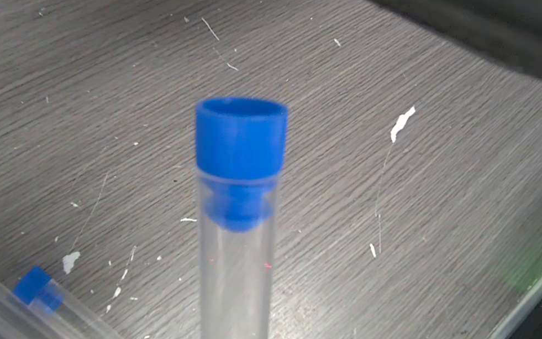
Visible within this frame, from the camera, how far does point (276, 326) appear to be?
0.218 metres

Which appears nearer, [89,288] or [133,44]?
[89,288]

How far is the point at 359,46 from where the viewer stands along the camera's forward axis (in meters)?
0.288

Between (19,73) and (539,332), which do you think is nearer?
(19,73)

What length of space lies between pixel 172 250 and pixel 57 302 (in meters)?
0.062

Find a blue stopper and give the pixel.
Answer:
[241,137]

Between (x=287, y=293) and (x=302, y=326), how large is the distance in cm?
2.0

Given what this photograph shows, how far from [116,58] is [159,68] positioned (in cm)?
2.6

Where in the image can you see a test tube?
[235,300]

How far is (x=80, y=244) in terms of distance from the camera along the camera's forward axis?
18.0cm

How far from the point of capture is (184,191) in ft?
0.687

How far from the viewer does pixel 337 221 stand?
0.250 m

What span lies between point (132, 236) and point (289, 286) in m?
0.097

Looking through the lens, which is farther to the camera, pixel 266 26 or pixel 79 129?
pixel 266 26

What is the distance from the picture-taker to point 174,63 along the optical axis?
222mm

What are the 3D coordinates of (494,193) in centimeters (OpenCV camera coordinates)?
(17.1, 1.9, 31.5)

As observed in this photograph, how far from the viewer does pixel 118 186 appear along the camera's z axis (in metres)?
0.194

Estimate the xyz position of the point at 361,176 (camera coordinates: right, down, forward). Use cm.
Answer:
(6.0, 0.5, 26.5)

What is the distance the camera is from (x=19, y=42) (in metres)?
0.186
